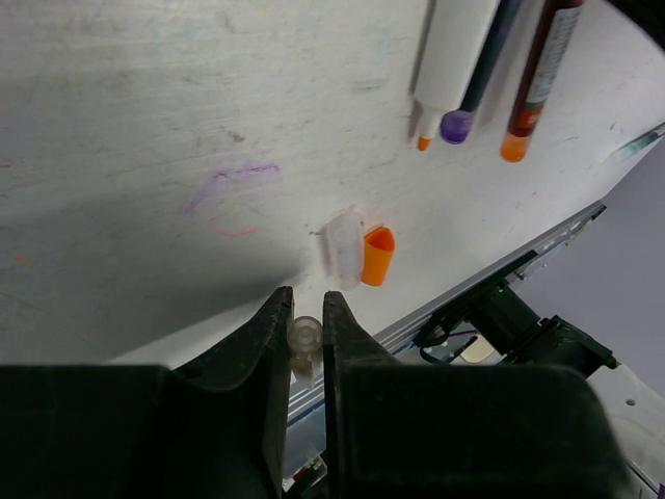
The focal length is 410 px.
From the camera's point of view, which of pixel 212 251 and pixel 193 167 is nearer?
pixel 193 167

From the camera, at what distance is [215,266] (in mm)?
118

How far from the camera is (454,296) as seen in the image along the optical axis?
16.12 inches

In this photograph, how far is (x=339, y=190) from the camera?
5.07 inches

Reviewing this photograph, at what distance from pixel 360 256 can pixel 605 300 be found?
0.665 meters

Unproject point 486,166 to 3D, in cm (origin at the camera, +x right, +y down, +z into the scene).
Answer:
(7.7, -4.1, 19.4)

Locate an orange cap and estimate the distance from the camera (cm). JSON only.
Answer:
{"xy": [377, 256], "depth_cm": 16.7}

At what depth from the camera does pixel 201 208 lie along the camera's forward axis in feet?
0.318

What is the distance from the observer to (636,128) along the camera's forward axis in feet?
1.130

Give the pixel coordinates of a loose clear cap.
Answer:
(342, 248)

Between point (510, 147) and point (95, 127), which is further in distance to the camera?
point (510, 147)

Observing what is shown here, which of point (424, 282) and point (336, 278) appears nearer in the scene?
point (336, 278)

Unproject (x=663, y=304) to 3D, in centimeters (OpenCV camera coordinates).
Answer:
(49.7, 7.4, 59.2)

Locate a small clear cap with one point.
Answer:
(303,335)

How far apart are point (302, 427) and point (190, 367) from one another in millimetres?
375

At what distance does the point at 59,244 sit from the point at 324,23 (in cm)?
6.8

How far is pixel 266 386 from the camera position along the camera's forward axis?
0.083 metres

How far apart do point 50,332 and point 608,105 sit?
30.1cm

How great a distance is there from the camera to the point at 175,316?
12.4cm

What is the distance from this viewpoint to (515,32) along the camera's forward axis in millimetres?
124
